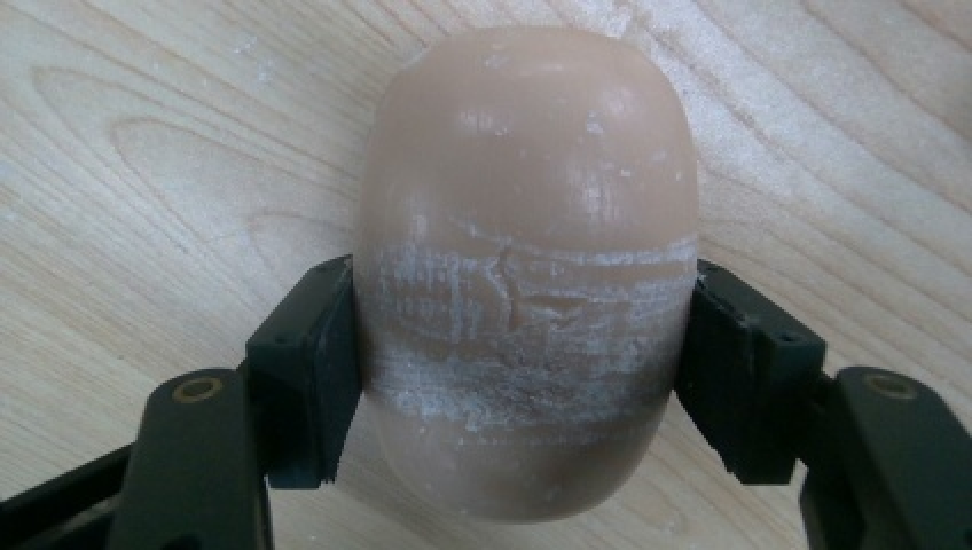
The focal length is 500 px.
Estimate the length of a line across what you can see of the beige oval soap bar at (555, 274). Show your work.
Real size ≈ 5.0 cm
Endpoints: (353, 269), (692, 279)
Size in pixels = sqrt((692 - 353)^2 + (279 - 269)^2) = 339 px
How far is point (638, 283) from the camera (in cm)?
6.7
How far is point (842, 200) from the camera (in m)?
0.096
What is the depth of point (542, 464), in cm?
7.5
